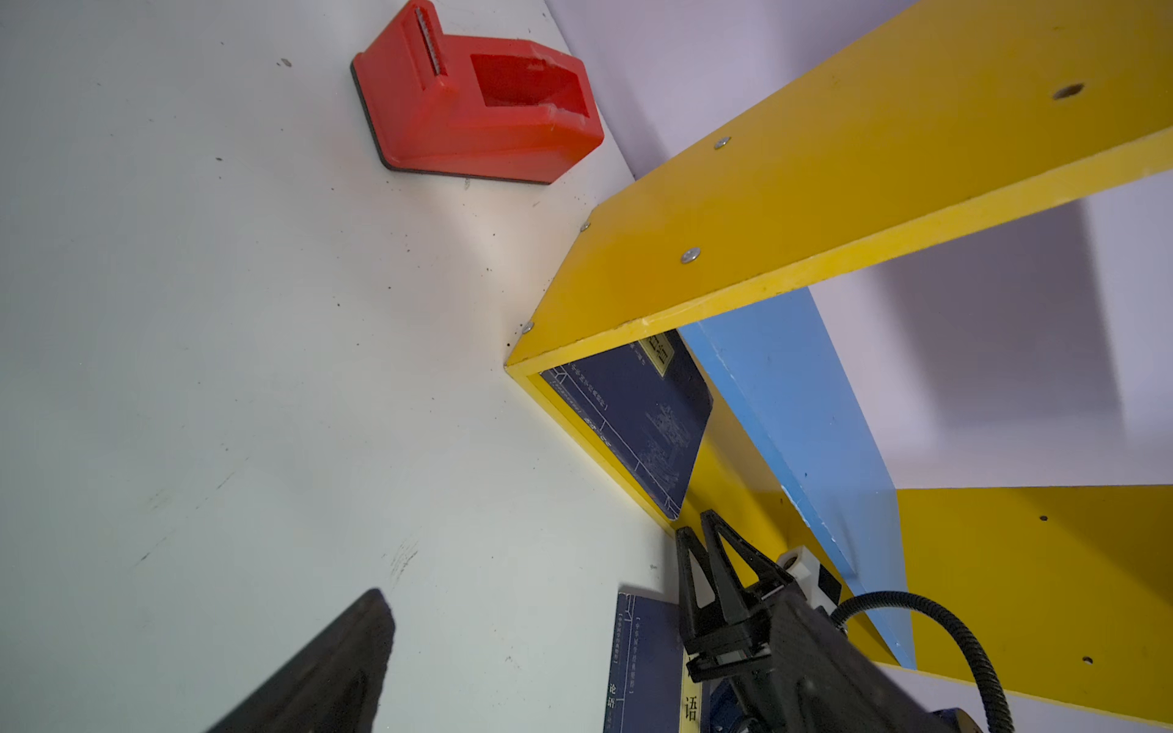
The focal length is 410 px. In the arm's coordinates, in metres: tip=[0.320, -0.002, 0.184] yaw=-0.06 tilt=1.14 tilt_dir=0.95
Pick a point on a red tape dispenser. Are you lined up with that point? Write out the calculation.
Red tape dispenser: at (482, 108)
Going straight down, the gripper lands at: (318, 587)
Error right in the picture ≈ 0.004 m
Error up in the picture ≈ 0.244 m
Picture right, in the arm's axes = (cos(yaw), sin(yaw)) = (cos(-0.06), sin(-0.06)) = (0.998, -0.060)
Picture up, in the arm's axes = (-sin(yaw), cos(yaw)) = (0.060, 0.998)
Move = error right * picture right + error up * picture up = 0.004 * (0.998, -0.060) + 0.244 * (0.060, 0.998) = (0.019, 0.243) m
New position = tip + move = (0.320, -0.002) + (0.019, 0.243) = (0.339, 0.241) m
Distance to move = sqrt(0.019^2 + 0.243^2) = 0.244 m
Lined up (within 0.02 m)? 0.244 >= 0.02, so no
